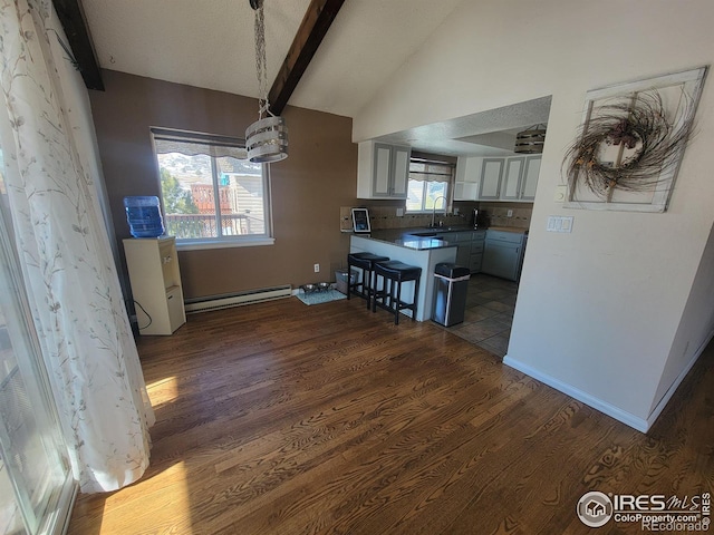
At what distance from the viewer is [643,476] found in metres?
1.56

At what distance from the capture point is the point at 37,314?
117 cm

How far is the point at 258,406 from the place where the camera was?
2.00 metres

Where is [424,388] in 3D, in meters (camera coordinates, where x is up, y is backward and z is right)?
(-0.91, -2.22, 0.51)

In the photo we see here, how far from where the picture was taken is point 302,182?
12.7ft

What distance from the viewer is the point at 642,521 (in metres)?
1.36

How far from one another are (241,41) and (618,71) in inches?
113

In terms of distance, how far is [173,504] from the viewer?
4.50 feet

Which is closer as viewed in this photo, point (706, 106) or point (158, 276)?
point (706, 106)

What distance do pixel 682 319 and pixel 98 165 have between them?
4.50 m

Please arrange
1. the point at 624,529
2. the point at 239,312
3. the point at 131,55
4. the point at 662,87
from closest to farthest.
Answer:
the point at 624,529, the point at 662,87, the point at 131,55, the point at 239,312

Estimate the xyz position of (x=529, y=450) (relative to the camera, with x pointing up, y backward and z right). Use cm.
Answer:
(-106, -170, 100)

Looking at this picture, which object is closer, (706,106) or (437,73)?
(706,106)

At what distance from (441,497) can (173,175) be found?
3643 millimetres

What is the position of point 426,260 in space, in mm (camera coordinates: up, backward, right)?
(80, -3230, 767)

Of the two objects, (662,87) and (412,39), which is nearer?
(662,87)

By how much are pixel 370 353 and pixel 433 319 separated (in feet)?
3.48

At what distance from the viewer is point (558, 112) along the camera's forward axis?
6.50ft

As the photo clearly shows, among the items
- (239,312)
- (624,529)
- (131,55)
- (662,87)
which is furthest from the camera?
(239,312)

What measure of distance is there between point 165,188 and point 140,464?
266cm

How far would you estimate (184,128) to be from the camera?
308 cm

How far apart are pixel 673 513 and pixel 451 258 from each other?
2.46 metres

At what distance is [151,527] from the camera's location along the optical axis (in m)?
1.27
